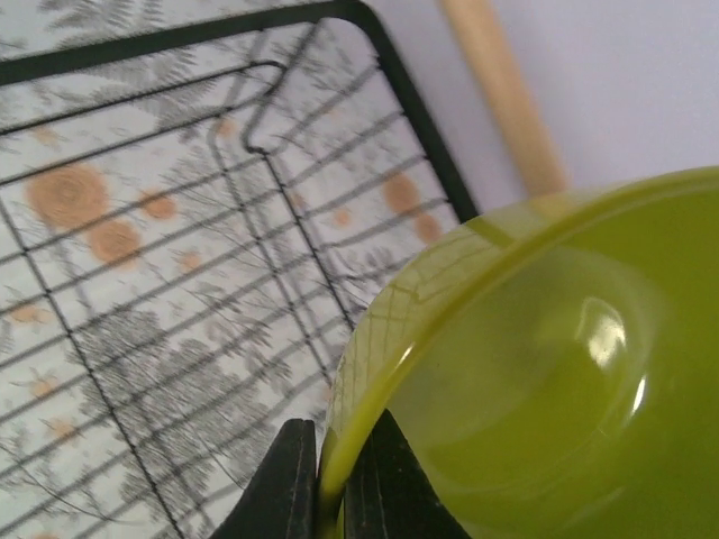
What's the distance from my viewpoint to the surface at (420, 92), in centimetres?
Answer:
40.1 centimetres
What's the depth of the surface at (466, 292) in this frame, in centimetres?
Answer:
6.9 centimetres
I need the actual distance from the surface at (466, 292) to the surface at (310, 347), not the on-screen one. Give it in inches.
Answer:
12.1 inches
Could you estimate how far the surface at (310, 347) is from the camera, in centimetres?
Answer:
36.7 centimetres
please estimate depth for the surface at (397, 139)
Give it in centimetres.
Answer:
44.1 centimetres
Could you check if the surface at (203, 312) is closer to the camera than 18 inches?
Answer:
yes
